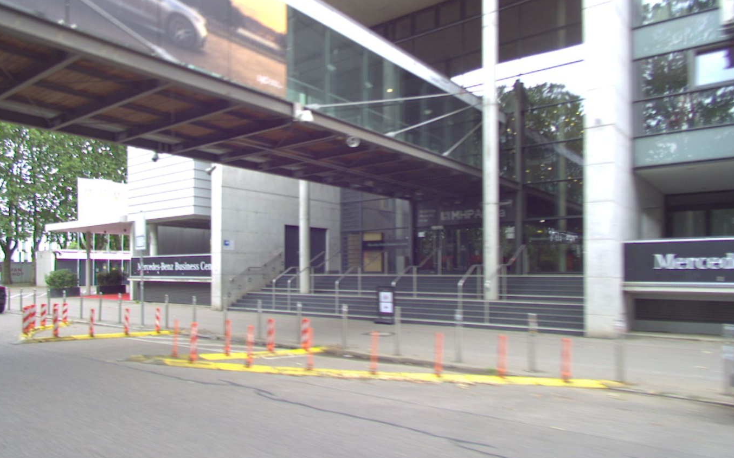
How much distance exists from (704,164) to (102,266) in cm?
5212

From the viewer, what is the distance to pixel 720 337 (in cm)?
1388

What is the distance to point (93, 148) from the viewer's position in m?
52.1

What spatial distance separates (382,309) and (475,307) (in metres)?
2.81

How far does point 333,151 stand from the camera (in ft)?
52.3

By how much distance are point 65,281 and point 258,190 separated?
17813mm

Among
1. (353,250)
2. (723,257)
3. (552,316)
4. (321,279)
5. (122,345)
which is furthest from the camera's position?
(353,250)

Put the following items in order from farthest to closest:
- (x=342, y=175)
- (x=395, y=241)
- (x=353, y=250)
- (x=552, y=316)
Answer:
(x=395, y=241) > (x=353, y=250) > (x=342, y=175) > (x=552, y=316)

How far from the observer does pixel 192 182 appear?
80.9 ft

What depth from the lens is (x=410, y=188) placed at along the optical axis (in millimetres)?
22201

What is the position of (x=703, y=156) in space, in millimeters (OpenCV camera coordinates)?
(8374, -1756, 14947)

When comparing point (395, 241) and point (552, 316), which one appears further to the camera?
point (395, 241)

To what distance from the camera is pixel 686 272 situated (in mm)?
13889

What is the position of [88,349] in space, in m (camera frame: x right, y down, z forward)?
(-5.77, 2.42, 10.52)

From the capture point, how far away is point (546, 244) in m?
22.9

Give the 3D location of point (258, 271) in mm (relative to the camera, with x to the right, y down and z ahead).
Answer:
(-4847, 1813, 23528)

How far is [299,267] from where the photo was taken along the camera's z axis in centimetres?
2604

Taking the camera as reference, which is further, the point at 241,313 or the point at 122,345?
the point at 241,313

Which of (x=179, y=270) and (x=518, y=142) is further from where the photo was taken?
(x=179, y=270)

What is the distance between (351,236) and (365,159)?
37.7 feet

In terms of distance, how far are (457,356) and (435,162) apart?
23.7 feet

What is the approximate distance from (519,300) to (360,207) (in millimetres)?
12360

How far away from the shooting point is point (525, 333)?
14969mm
